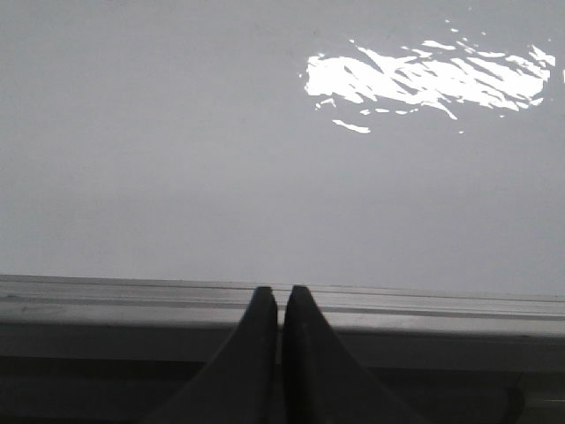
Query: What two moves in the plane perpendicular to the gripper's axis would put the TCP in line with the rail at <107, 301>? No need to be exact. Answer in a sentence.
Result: Aligning the claw with the rail at <107, 301> in the tool frame takes 7cm to the left and 3cm down.
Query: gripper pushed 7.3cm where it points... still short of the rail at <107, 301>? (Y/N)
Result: N.
